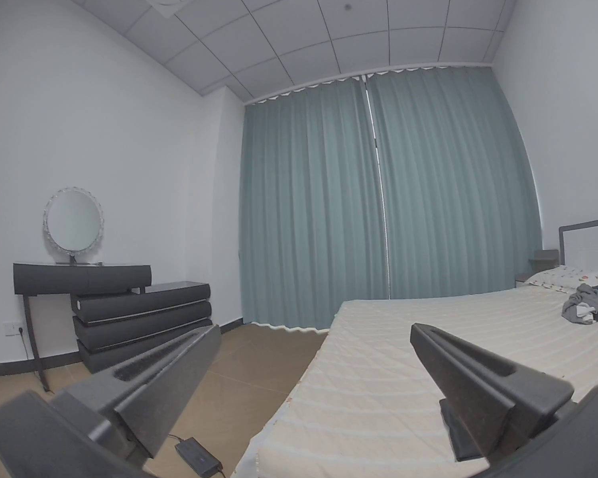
### am i right that the point at (359,255) is further from camera than the point at (254,97)
True or false?
false

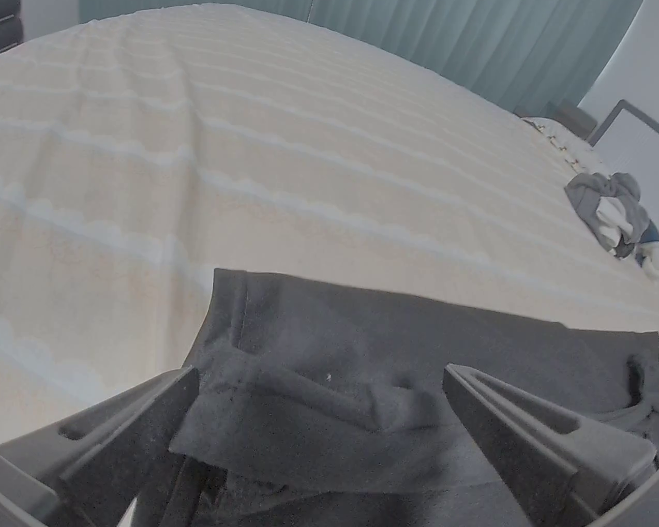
### am i right that the point at (554,226) is further from camera than the point at (219,284)
True or false?
true

